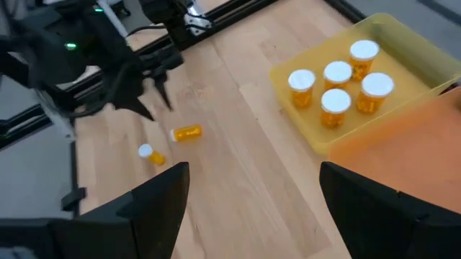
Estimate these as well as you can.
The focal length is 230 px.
Someone who gets it wrong says the bottle at 186,133 is on which side of the gripper in the camera view, right or left?
(a) right
(b) left
Answer: a
If the cap at 336,101 were moved halfway toward the bottle at 186,133, would it then be left of the bottle at 186,133 in the camera's view?
(a) no
(b) yes
Answer: a
